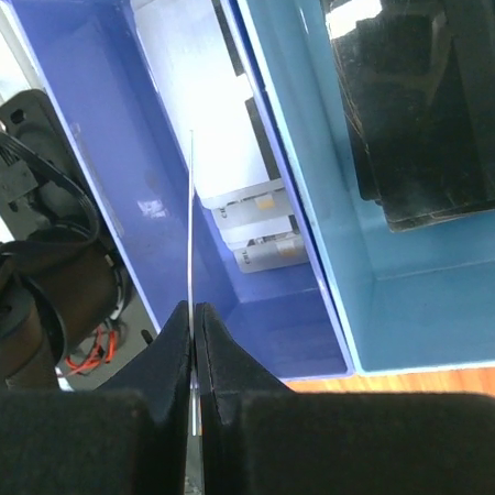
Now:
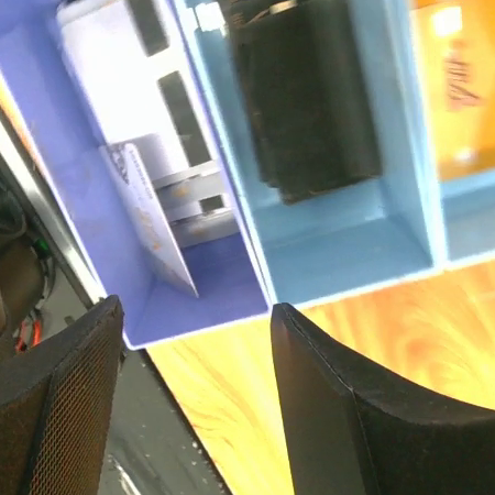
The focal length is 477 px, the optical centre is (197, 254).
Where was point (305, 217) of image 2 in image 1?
[423, 245]
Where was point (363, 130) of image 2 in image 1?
out of view
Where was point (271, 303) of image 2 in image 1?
[350, 363]
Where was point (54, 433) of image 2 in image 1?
on the gripper
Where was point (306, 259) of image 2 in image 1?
[417, 302]
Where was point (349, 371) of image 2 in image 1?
on the gripper
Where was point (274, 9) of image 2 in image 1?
out of view
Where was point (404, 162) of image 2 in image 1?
out of view
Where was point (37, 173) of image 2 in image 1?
hidden
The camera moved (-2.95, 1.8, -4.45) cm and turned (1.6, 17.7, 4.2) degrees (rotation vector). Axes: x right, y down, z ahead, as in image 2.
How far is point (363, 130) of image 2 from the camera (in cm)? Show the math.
Same point in image 1: out of view, so can't triangulate
Depth by eye ≈ 23.3 cm
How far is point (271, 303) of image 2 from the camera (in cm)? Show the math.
Same point in image 1: (350, 363)
Lens distortion: small
Without the rotation = (350, 363) rotated by (-1.6, -17.7, -4.2) degrees = (206, 366)
Parallax in x = 206 − 271 = -65 px
Pixels from centre = 206 − 197 = 9 px
Depth = (focal length × move right − pixels from centre × move ahead) ÷ parallax = (477 × (-2.95) − 9 × (-4.45)) ÷ (-65) = (-1407.15 − (-40.05)) ÷ (-65) = -1367.1 ÷ (-65) = 21.0 cm
